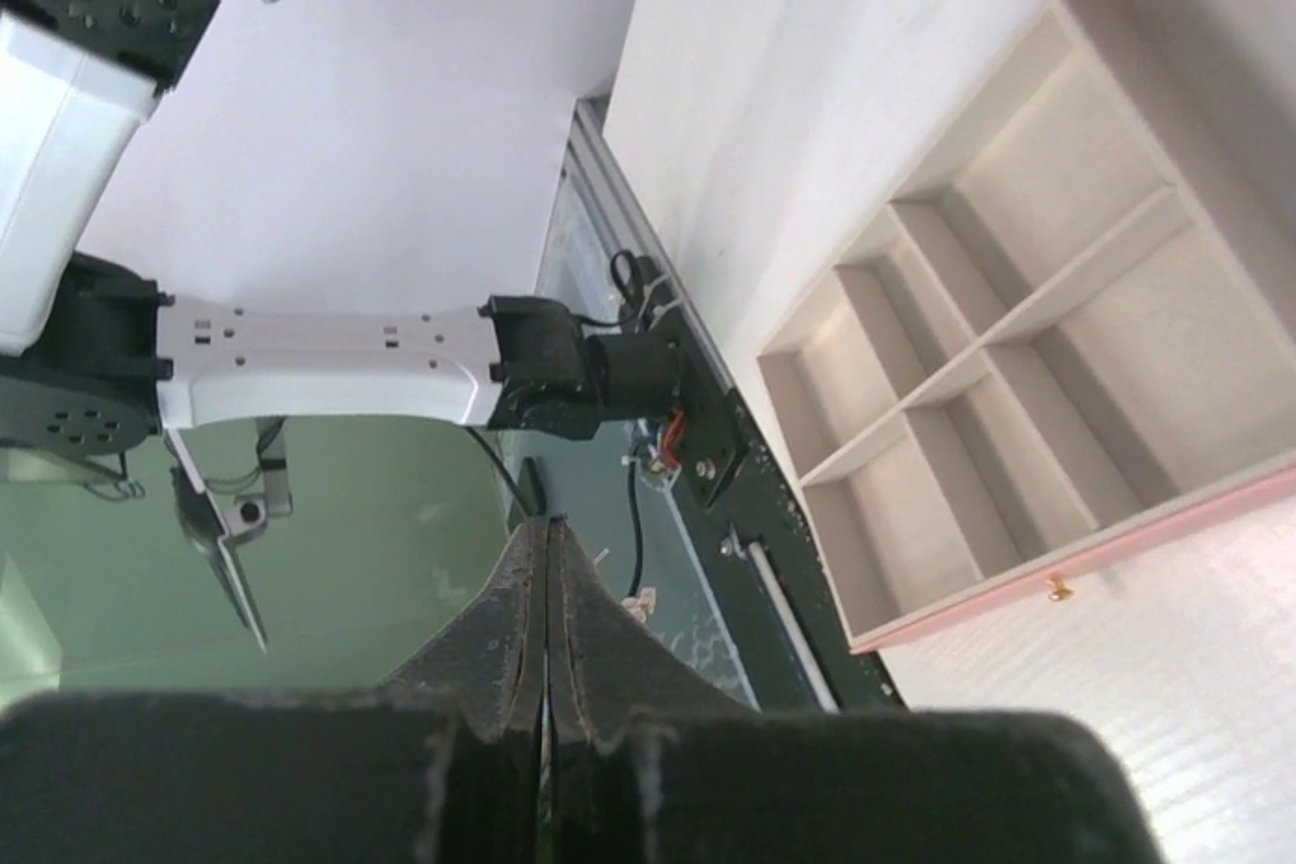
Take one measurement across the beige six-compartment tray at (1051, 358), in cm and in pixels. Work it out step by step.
Physical size ≈ 22.8 cm
Edge pixels: (773, 406), (1267, 211)
Apparent size = √((1267 − 773)² + (406 − 211)²) = 531 px
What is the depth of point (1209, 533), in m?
0.251
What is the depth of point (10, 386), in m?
0.371
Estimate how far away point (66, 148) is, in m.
0.289
